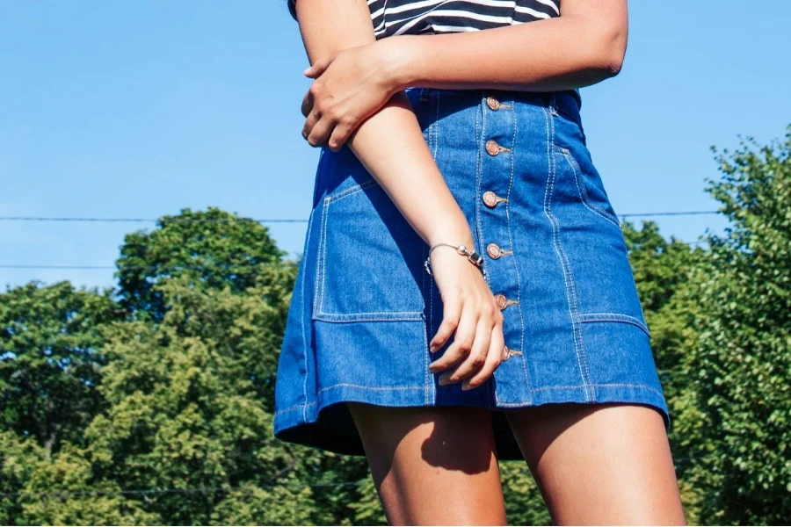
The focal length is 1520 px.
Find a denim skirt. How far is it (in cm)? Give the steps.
Position in the image: (523, 267)
Endpoints: (277, 372), (611, 207)
Size in pixels = √((611 − 277)² + (372 − 207)²) = 373 px
True size ≈ 45.4 cm
Depth = focal length × true size ÷ size in pixels = 1520 × 45.4 ÷ 373 = 185.0 cm
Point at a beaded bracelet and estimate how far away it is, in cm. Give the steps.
Position in the image: (460, 251)
Endpoints: (429, 255), (482, 258)
Size in pixels = √((482 − 429)² + (258 − 255)²) = 53 px
True size ≈ 6.2 cm
Depth = focal length × true size ÷ size in pixels = 1520 × 6.2 ÷ 53 = 177.8 cm
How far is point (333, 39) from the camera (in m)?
1.915
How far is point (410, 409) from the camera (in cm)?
181.2
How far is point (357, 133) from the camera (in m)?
1.869
